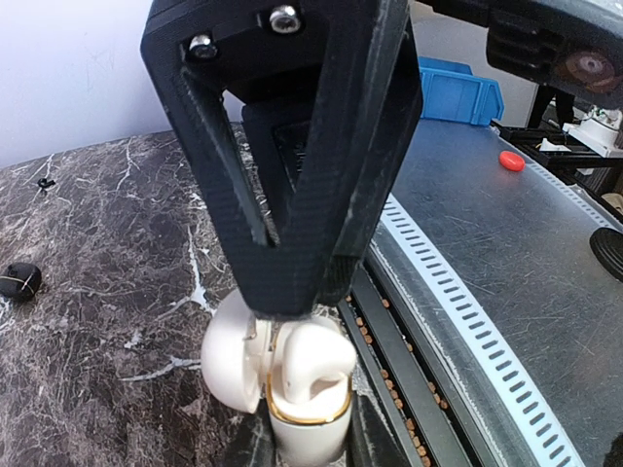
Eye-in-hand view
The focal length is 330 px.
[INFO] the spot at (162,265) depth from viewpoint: 304 mm
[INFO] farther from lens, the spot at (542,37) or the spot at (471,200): the spot at (471,200)
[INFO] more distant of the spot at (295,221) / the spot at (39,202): the spot at (39,202)
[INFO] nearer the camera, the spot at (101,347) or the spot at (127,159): the spot at (101,347)
